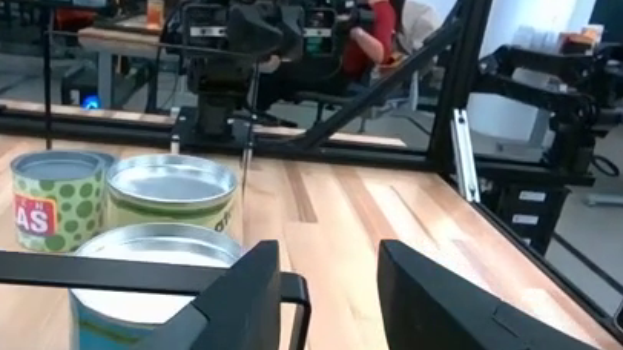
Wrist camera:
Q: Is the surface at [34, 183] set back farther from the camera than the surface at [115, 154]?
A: nope
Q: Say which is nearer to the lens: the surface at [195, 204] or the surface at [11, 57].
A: the surface at [195, 204]
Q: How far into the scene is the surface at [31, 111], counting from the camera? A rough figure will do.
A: 29 in
